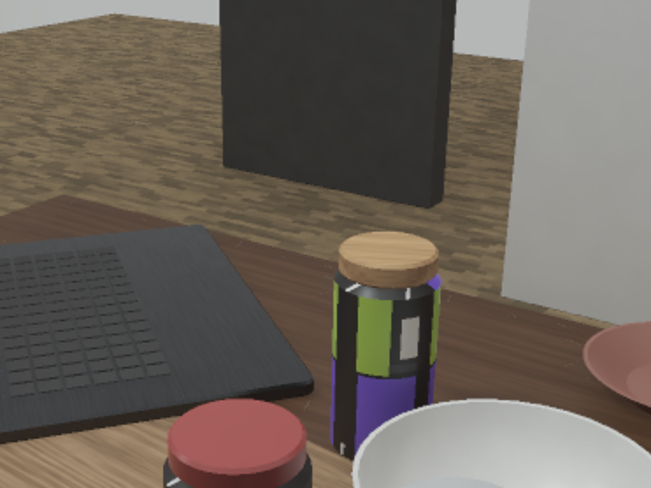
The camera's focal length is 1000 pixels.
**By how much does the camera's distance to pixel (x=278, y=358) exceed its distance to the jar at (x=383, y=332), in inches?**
5.9 inches

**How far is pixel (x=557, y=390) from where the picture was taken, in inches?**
28.3 inches

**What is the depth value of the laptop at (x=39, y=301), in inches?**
32.1 inches

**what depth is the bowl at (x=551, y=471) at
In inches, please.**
22.7 inches

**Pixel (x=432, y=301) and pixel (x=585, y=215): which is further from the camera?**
pixel (x=585, y=215)

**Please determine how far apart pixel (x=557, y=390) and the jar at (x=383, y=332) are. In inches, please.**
7.9 inches

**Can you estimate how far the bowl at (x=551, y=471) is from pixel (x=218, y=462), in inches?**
8.7 inches

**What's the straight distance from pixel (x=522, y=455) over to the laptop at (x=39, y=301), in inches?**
16.8 inches

